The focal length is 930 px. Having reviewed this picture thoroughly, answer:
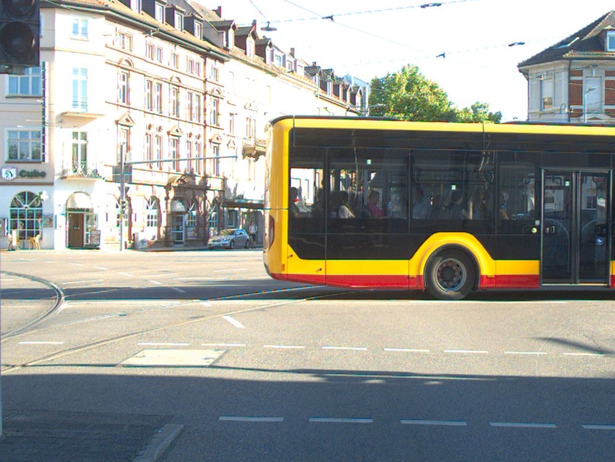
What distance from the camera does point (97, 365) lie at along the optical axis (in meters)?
9.23

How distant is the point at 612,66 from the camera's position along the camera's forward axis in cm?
5659

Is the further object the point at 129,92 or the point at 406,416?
the point at 129,92

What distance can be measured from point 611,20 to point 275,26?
34.5 meters

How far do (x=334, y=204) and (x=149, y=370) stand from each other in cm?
1046

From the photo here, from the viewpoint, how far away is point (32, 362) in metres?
9.55

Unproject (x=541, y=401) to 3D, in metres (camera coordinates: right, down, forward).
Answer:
(1.97, 1.37, 7.77)

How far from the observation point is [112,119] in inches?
2401

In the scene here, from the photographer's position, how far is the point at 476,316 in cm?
1424

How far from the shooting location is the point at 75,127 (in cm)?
5879

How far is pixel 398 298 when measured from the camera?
17.1 meters

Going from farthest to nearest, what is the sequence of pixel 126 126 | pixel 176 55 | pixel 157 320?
pixel 176 55, pixel 126 126, pixel 157 320

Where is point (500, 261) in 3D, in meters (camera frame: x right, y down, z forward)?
(3.61, 0.53, 17.22)

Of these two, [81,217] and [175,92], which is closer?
[81,217]

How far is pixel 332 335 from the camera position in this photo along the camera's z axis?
38.6ft

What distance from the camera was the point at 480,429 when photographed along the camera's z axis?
683cm

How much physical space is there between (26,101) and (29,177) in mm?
4446

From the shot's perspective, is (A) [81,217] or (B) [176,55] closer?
(A) [81,217]

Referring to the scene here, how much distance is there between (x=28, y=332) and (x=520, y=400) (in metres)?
6.81

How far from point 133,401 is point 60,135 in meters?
53.0

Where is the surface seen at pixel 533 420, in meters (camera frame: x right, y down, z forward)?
(1.72, 1.38, 7.05)

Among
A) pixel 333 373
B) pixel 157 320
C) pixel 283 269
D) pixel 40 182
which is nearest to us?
pixel 333 373

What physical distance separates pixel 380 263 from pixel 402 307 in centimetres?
164
